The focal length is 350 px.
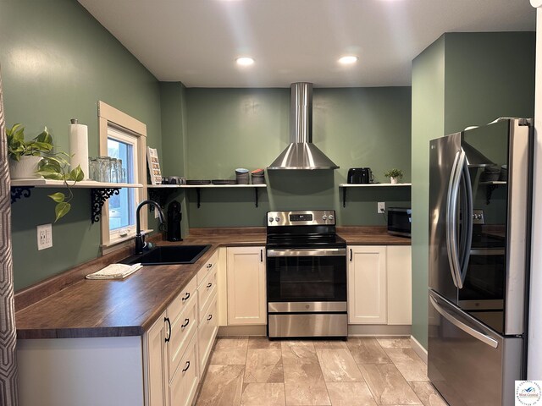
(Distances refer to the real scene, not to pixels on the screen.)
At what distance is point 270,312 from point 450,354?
1522 millimetres

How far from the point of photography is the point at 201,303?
2.40 metres

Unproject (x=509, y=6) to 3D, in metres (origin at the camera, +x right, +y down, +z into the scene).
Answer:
(1.43, -1.18, 2.08)

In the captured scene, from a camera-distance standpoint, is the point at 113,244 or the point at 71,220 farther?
the point at 113,244

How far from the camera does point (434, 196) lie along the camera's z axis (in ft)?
7.33

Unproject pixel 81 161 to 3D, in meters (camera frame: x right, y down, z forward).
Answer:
(-0.87, -0.19, 1.59)

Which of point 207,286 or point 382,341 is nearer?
point 207,286

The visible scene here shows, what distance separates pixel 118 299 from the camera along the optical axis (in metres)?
1.56

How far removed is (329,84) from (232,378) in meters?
2.84

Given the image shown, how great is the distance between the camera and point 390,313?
3166 mm

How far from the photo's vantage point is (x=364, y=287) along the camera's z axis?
3.16 meters

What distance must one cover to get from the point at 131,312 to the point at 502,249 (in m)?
1.70

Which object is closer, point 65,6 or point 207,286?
point 65,6

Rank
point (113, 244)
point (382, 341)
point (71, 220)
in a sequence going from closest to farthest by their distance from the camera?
1. point (71, 220)
2. point (113, 244)
3. point (382, 341)

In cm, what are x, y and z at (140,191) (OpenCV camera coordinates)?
(-111, -10, 295)

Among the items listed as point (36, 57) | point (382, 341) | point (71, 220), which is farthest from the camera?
point (382, 341)

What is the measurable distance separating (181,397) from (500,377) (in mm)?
1596

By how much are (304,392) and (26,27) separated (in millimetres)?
2568

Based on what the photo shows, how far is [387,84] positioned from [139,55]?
2.39 m

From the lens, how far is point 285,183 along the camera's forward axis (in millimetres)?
3723

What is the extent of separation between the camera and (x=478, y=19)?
2232 millimetres

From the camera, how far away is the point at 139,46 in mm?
2555

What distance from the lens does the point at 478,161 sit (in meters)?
1.79
